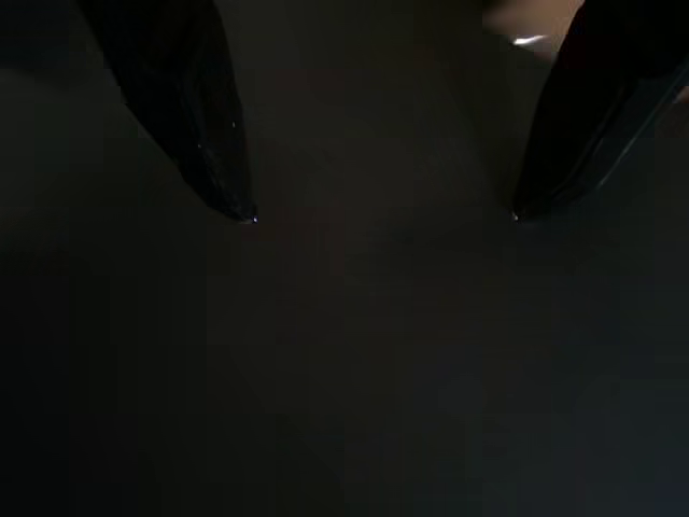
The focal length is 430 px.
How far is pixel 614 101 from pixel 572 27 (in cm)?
2.1

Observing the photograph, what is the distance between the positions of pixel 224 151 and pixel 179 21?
2.3 cm

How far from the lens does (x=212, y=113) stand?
7.3 centimetres

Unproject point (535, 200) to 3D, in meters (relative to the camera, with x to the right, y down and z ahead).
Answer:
(0.040, -0.014, 0.092)

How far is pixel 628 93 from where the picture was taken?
6.3 centimetres

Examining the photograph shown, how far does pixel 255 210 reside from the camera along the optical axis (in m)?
0.099

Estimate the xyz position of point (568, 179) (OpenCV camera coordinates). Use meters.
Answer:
(0.042, -0.016, 0.080)

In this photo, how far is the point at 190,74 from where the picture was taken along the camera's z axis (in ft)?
0.212

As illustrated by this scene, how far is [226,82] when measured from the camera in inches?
3.02

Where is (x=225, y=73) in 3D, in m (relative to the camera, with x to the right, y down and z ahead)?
(-0.022, -0.034, 0.076)

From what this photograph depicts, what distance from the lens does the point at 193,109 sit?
0.067 m

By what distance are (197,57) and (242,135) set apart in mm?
24

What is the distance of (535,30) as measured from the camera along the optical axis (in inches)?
4.77

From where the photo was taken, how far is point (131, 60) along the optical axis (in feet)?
0.200

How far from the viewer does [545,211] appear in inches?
3.70
